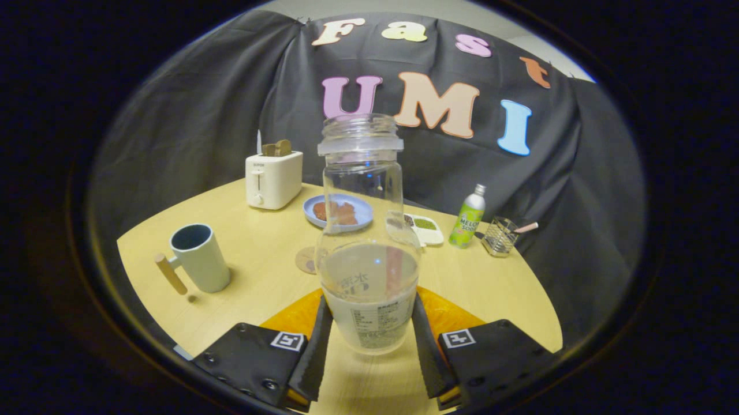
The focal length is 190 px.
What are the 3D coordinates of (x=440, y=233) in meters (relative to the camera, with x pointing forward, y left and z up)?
(0.495, -0.184, -0.058)

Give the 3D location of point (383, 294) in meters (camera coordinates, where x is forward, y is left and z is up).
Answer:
(0.090, -0.005, -0.048)

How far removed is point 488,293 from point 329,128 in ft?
1.373

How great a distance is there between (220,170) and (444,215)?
1.021 metres

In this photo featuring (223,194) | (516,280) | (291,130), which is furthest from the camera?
(291,130)

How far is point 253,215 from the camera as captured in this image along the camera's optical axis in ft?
1.488

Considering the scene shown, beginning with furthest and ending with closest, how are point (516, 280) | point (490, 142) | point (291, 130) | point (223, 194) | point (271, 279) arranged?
point (291, 130) > point (490, 142) > point (223, 194) > point (516, 280) > point (271, 279)

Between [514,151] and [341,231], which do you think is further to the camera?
[514,151]

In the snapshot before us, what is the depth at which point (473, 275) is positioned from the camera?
1.179ft

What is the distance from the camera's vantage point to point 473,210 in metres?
0.411

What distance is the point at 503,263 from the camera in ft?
1.329

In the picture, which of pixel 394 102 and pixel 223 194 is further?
pixel 394 102

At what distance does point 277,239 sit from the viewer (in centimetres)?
37.8

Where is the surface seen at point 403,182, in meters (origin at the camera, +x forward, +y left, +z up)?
(0.817, -0.133, 0.164)

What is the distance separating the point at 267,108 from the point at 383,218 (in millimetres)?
1132

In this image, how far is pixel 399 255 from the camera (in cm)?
9.3

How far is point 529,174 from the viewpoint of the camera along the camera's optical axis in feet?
1.924

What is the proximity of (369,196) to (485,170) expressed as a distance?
786 millimetres

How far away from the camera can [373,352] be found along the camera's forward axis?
117 millimetres

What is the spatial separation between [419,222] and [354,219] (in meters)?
0.478

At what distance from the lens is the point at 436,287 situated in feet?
1.056

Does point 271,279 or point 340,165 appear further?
point 271,279

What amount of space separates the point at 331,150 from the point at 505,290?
0.454m
